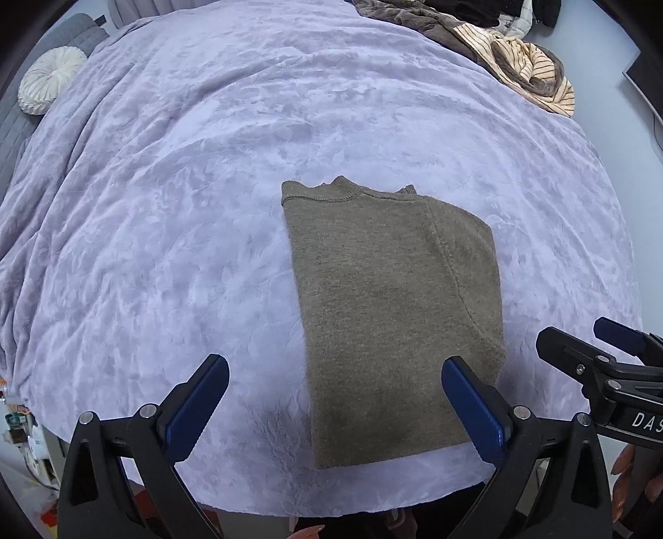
Query: Which has the larger distance to the camera, the surface at (297, 101) or the surface at (267, 359)?
Result: The surface at (297, 101).
Query: Tell me how far into the scene the surface at (417, 434) sits, measured from the camera.
Result: 22.5 cm.
Query: Hey, which is nearer the camera, the surface at (377, 107) or the surface at (320, 342)?
Result: The surface at (320, 342).
Query: depth of the surface at (376, 477)
Result: 22.5 cm.
Query: At what distance from the camera does the surface at (461, 135) appear?
Result: 33.4 cm.
Query: Please give distance of the surface at (297, 101) from the surface at (320, 342).
Result: 37.2 cm.
